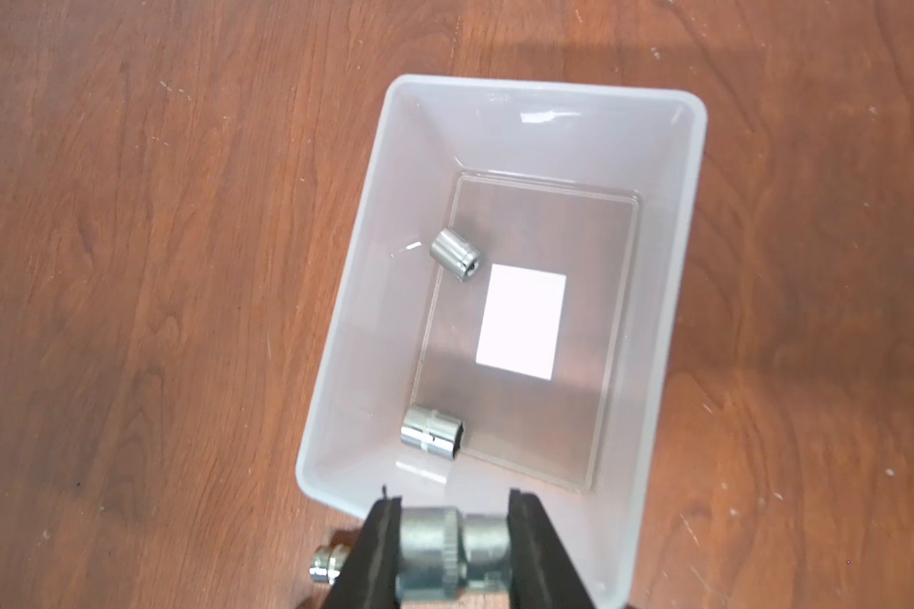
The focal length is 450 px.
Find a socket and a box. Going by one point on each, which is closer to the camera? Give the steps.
Socket: at (433, 437), depth ≈ 19.6 cm
Box: at (357, 355), depth ≈ 17.3 cm
Comparison: 17.3 < 19.6
Answer: box
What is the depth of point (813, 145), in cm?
19.2
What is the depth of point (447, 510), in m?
0.079
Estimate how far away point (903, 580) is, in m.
0.161
